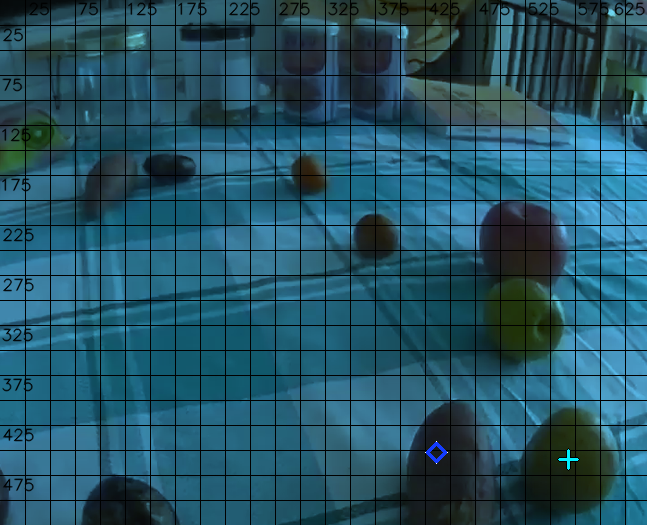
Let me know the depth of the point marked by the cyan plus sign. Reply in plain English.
Maybe 220 millimeters.
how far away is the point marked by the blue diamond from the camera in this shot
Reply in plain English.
The depth is 222 millimeters.
